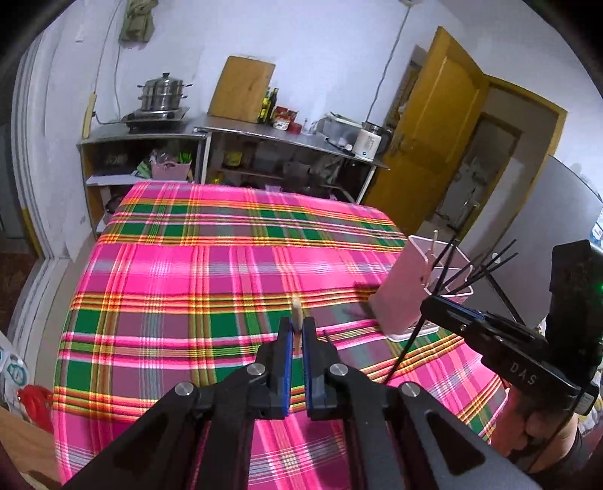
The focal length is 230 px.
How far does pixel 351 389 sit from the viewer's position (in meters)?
0.07

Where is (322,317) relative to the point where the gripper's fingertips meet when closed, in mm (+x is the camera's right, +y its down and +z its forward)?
(35, 46, 208)

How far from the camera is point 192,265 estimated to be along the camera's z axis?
1.095ft

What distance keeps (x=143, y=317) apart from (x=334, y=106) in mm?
1733

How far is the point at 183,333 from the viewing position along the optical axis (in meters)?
0.25

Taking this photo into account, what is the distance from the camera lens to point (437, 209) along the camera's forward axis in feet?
10.41

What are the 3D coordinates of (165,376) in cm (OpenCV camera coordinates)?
(-14.8, 12.5, 20.4)

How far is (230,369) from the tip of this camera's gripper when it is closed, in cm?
16.0

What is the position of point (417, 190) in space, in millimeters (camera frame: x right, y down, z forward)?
(1005, -622, 1706)

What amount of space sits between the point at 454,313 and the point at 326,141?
1.53 m

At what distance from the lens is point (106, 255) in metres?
0.28

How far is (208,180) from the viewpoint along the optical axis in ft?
4.61

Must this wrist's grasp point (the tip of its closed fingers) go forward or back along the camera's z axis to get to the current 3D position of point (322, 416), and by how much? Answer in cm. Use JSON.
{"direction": "back", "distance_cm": 6.5}

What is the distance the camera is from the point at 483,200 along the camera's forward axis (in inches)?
88.77

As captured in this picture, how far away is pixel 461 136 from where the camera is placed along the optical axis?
1.39 m

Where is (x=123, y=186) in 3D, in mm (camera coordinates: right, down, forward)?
(-1019, -448, 1006)

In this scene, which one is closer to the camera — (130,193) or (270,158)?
(130,193)

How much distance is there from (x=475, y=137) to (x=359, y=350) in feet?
12.78

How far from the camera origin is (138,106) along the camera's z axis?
0.95 m

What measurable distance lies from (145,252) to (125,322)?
0.438 ft

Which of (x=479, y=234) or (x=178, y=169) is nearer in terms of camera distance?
(x=178, y=169)

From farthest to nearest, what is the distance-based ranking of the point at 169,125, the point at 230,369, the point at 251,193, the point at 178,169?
1. the point at 178,169
2. the point at 169,125
3. the point at 251,193
4. the point at 230,369

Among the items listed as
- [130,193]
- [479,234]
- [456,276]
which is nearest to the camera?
[456,276]

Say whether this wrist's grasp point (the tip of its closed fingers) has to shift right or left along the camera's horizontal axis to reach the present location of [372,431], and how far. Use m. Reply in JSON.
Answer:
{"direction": "right", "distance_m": 0.021}

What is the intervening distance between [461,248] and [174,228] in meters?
3.37

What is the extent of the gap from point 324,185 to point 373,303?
142.6 centimetres
